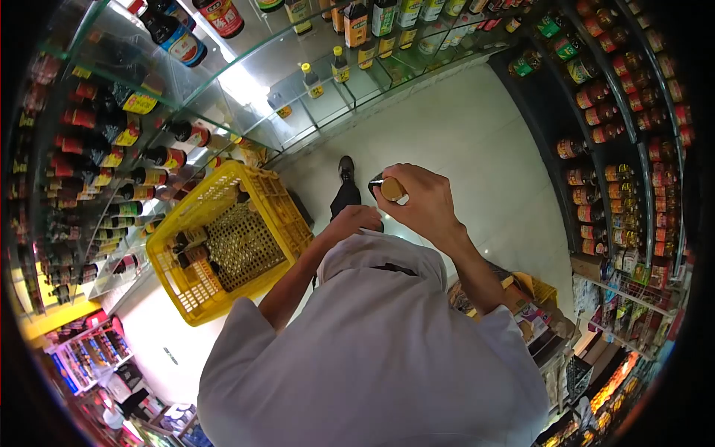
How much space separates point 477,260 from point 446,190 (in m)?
0.127

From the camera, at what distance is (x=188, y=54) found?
0.294m

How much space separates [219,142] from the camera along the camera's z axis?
787 millimetres

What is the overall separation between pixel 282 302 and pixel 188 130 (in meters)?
0.549

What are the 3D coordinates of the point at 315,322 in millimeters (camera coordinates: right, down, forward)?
(-47, 156, 261)

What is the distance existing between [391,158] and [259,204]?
1074mm

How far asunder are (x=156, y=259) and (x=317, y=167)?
1.101 metres

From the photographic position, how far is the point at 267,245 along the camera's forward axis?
35.31 inches

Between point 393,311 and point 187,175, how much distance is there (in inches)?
36.14

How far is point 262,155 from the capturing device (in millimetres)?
1097

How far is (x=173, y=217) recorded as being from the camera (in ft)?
2.004

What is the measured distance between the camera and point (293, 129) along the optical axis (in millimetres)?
1179

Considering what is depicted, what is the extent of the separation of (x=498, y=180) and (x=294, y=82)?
1379mm

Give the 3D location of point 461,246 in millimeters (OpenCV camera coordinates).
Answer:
(157, 65, 295)

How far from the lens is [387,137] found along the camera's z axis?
1466 mm

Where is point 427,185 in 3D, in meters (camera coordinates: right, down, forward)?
(0.089, -0.018, 0.259)

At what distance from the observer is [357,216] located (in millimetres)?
492

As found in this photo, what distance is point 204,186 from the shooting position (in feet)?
1.965
